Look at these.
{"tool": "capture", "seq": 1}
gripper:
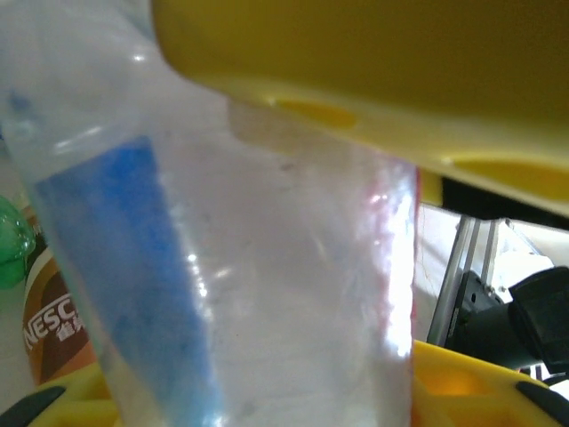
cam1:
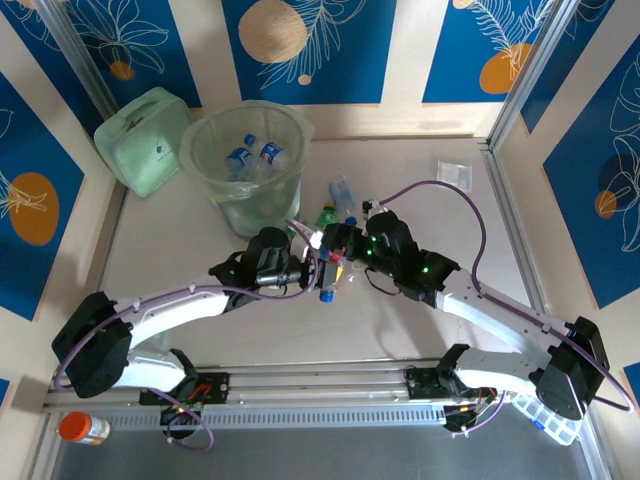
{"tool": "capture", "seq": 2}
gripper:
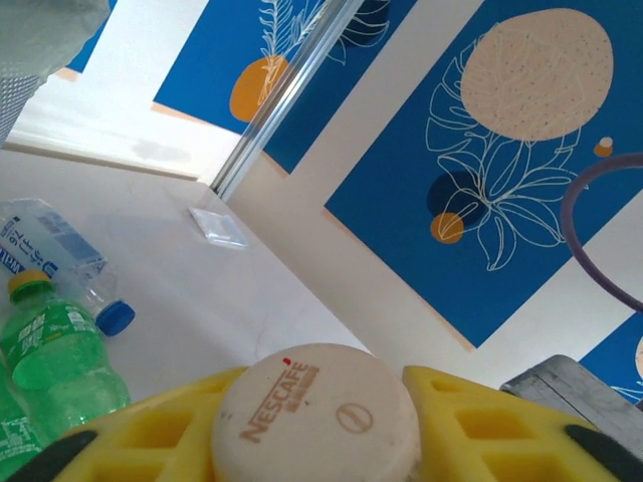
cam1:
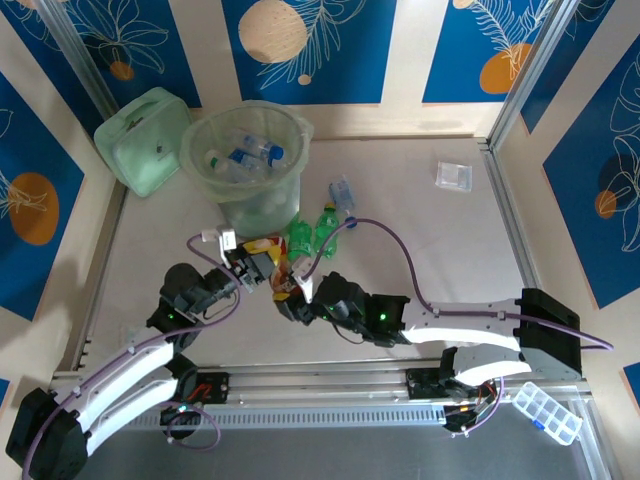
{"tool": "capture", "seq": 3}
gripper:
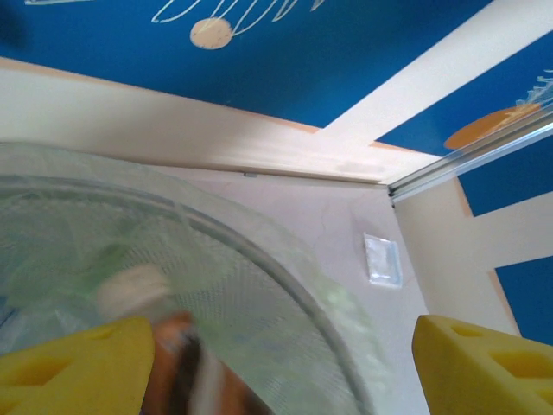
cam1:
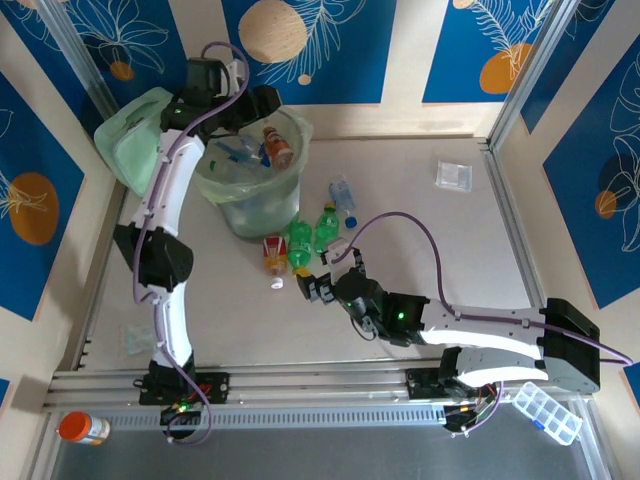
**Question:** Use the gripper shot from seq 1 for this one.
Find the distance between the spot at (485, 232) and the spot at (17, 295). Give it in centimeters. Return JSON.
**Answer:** {"result_cm": 57.5}

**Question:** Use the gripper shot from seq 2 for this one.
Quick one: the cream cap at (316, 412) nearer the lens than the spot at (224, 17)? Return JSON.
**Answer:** {"result": true}

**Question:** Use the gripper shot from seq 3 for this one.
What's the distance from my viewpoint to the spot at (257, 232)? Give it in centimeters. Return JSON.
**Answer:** {"result_cm": 15.1}

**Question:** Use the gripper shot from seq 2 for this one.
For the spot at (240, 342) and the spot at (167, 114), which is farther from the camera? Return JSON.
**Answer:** {"result": "spot at (167, 114)"}

